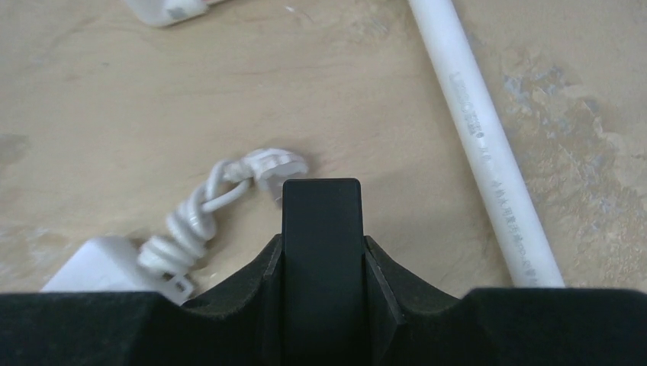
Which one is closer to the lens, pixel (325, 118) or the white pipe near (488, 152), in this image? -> the white pipe near (488, 152)
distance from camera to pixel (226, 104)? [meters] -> 0.24 meters
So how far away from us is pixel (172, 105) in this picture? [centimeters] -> 24 centimeters
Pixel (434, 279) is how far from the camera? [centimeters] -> 21 centimeters
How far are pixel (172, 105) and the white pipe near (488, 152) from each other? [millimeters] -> 216 millimeters
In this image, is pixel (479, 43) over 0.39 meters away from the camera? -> no
